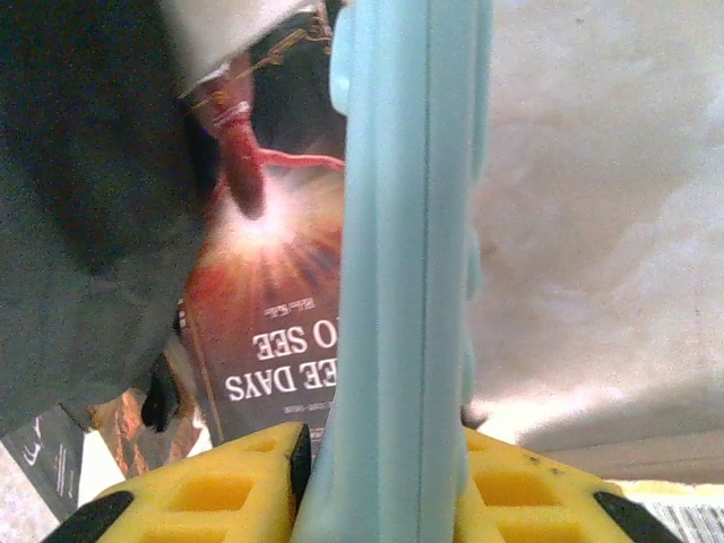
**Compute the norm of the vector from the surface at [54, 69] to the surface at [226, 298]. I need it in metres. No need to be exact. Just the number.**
0.13

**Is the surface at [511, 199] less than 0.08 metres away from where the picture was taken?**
nope

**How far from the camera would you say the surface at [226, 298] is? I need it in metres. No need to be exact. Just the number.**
0.24

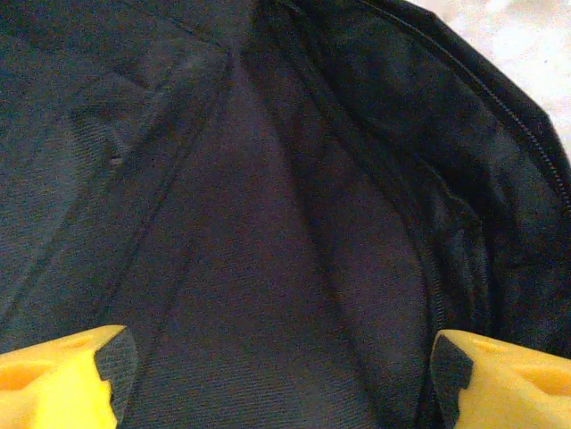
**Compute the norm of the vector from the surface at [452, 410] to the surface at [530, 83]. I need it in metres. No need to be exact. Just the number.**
0.23

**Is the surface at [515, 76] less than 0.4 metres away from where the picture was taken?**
yep

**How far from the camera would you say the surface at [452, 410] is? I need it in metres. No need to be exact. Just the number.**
0.08

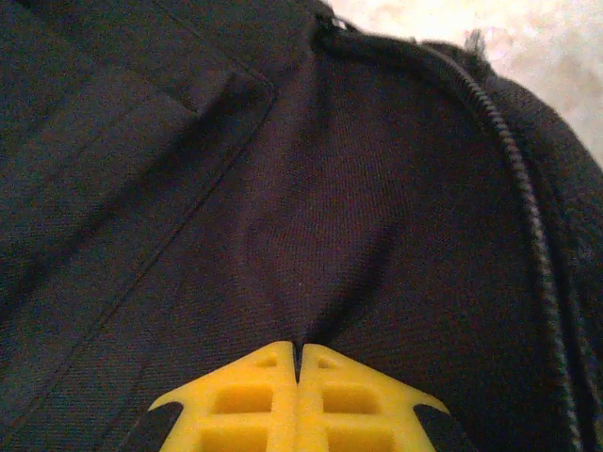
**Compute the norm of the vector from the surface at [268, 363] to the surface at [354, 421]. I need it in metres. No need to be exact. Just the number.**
0.03

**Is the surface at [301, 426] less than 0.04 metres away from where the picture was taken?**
nope

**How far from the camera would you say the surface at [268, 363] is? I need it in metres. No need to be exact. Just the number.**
0.08

